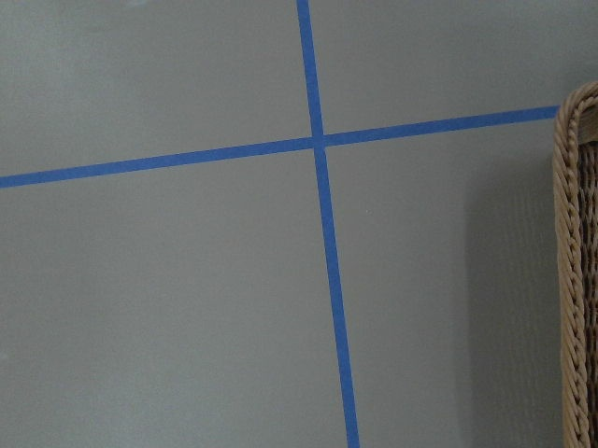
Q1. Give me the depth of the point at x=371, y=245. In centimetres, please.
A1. Maybe 37.5 cm.

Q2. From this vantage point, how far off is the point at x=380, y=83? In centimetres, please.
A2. 37.2 cm, roughly.

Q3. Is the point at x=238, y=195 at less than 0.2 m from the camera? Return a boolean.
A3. False

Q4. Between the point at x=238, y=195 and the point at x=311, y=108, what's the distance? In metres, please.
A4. The distance is about 0.099 m.

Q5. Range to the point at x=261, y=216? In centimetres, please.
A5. I'd say 38.2 cm.

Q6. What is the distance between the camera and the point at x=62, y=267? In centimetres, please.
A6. Close to 39.6 cm.

